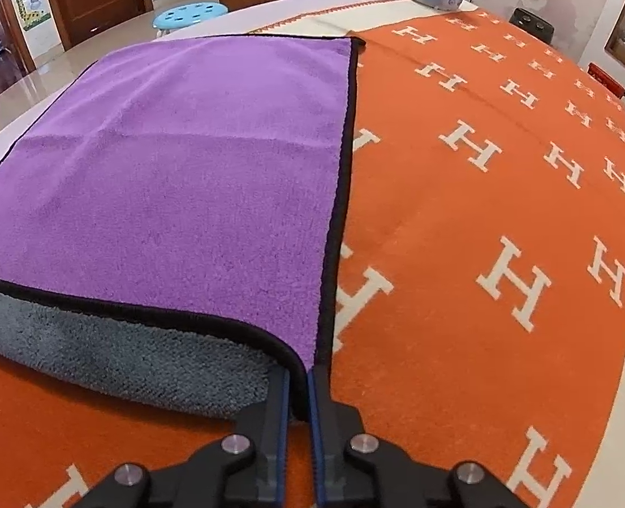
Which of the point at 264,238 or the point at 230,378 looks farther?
the point at 264,238

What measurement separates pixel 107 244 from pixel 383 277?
0.149 metres

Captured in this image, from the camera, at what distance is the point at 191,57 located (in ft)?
0.917

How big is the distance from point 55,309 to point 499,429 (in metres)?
0.216

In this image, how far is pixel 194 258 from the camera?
0.166 metres

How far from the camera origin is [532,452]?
0.128 meters

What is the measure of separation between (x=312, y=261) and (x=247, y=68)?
0.662 ft

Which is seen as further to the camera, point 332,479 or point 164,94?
point 164,94

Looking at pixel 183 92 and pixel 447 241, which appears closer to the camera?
pixel 447 241

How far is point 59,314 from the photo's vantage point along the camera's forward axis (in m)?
0.122

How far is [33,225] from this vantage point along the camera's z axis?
0.553 ft

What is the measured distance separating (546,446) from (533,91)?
15.93 inches

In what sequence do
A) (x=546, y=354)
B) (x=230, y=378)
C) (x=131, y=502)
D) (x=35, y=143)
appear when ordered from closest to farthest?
(x=131, y=502)
(x=230, y=378)
(x=546, y=354)
(x=35, y=143)

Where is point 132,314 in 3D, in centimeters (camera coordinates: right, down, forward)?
(-7.0, 2.3, 12.1)

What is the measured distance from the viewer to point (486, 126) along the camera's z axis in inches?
10.47

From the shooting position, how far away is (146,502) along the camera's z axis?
4.9 cm

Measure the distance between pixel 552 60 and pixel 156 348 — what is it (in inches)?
28.99

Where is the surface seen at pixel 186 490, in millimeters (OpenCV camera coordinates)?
(-23, 44, 50)

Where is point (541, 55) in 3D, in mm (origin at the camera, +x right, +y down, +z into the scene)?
(422, -376, 455)

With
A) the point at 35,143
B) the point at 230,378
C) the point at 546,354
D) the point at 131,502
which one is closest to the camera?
the point at 131,502

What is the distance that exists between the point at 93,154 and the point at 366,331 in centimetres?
21.4

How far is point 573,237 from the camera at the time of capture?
0.208 metres

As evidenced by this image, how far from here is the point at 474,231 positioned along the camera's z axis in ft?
0.647
